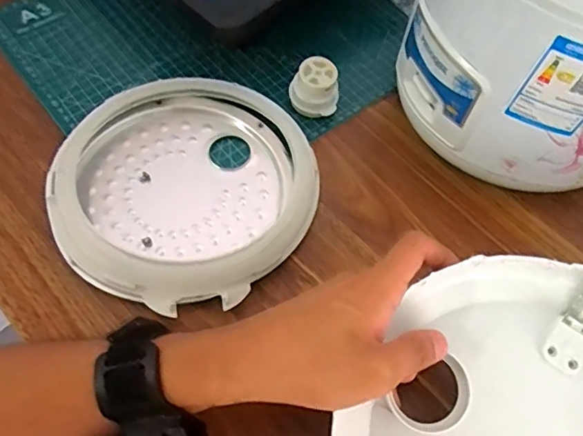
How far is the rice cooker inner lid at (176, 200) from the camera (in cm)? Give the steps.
Opposite edges: (44, 193), (319, 193)
Physical size ≈ 20.8 cm
Size in pixels = 319 - 44 = 275 px
Focal length ≈ 530 px
Depth = focal length × physical size / size in pixels = 530 × 20.8 / 275 = 40.1 cm
